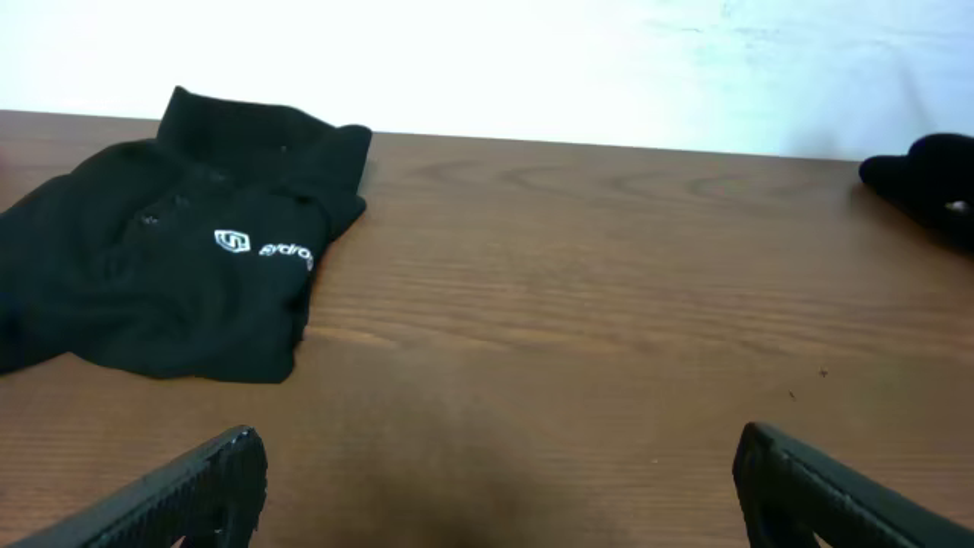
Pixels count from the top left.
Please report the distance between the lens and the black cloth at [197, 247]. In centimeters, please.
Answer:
around 33 centimetres
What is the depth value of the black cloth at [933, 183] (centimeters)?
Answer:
around 50 centimetres
